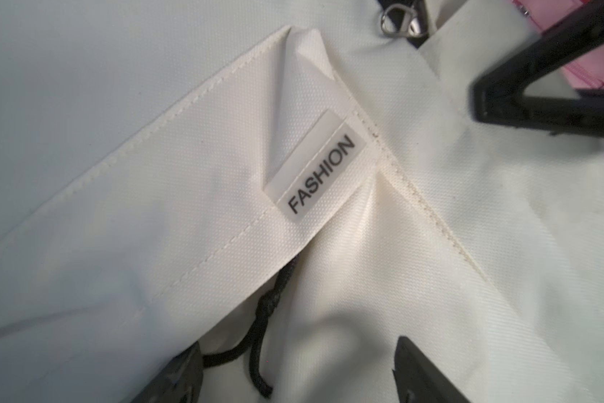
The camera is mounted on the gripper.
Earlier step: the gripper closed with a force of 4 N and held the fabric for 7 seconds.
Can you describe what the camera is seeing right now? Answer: The view is a close-up of off-white fabric with stitched seams and a small printed tag sewn onto it. A knotted black cord pokes out from under a fold, and a metal ring is near the top. Black parts show at the edges, with a bit of pink in the top right corner.
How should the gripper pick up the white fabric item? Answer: Pinch a loose fold of the fabric gently and lift slowly, keeping the black cord from snagging.
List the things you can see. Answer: White fabric, printed tag, black cord, metal ring, black gripper parts, something pink
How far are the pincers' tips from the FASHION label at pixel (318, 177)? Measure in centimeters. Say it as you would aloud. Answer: Six centimetres.
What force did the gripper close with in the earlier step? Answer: The gripper closed with a force of 4 N.
